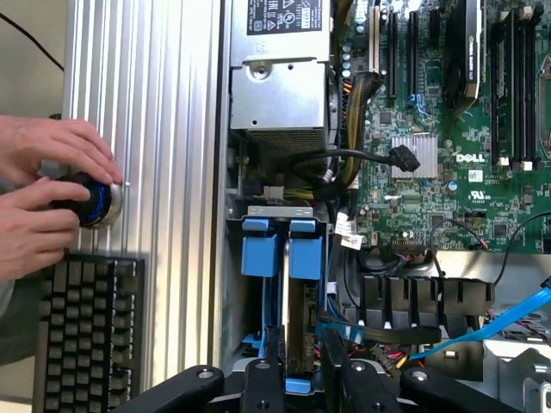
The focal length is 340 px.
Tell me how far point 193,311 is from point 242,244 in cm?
19.7

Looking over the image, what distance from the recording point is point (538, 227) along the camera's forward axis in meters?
0.327

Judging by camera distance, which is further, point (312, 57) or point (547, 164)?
point (547, 164)

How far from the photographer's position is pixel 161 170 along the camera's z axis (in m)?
0.421

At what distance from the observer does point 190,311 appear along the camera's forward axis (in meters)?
0.404

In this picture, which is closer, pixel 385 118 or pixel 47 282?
pixel 385 118

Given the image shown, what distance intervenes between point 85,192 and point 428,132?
0.373 meters

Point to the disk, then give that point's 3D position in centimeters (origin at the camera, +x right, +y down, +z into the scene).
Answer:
(301,332), at (1.8, 8.3, 22.9)

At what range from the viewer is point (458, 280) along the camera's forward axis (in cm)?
27.6

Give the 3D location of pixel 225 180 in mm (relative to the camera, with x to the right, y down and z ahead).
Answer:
(-33, -20, 226)

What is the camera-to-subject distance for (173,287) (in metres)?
0.409

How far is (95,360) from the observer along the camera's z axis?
14.96 inches

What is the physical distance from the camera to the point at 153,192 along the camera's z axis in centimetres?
42.1

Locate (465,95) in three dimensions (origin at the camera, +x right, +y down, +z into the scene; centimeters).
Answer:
(16.0, -9.7, 28.1)

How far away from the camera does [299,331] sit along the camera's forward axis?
229 mm

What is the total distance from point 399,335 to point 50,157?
376mm

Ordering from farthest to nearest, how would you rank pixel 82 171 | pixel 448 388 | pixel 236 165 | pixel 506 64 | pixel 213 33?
pixel 213 33 → pixel 82 171 → pixel 506 64 → pixel 236 165 → pixel 448 388

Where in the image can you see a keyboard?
(86, 327)

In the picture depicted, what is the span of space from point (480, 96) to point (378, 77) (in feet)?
0.427
